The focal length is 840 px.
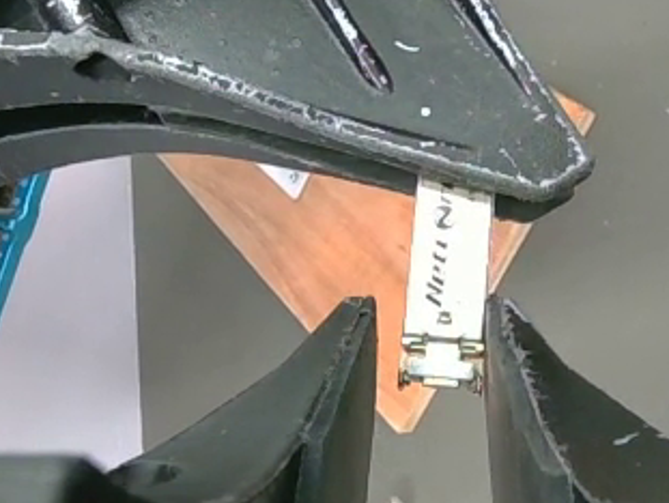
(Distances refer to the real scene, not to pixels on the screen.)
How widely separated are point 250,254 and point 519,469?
552mm

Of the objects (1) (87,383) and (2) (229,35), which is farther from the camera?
(1) (87,383)

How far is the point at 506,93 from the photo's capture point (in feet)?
0.462

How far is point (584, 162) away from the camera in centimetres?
13.8

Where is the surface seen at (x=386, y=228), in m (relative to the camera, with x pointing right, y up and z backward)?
(0.034, 0.015, -0.537)

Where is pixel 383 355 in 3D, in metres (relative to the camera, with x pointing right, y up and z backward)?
(0.032, -0.065, -0.530)

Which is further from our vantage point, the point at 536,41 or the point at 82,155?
the point at 536,41

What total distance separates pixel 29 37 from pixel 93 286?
0.630m

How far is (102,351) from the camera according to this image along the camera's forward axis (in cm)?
73.6

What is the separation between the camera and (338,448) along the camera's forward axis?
0.101 meters

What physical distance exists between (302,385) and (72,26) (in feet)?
0.240

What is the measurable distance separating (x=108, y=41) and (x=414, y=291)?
0.063m

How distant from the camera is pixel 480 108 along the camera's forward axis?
0.461 feet

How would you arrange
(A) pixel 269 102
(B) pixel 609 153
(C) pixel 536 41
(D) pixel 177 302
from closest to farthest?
(A) pixel 269 102
(B) pixel 609 153
(C) pixel 536 41
(D) pixel 177 302

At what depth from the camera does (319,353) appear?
0.377 ft

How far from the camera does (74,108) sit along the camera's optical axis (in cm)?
16.1

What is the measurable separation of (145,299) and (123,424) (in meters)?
0.106

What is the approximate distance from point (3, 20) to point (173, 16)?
0.028 meters

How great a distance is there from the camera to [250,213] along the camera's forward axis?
25.10 inches

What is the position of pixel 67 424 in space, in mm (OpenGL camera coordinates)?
(-212, -138, -704)

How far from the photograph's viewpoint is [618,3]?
0.441m

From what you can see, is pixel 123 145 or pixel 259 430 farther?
pixel 123 145

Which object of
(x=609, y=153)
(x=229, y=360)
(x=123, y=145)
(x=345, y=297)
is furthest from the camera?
(x=229, y=360)
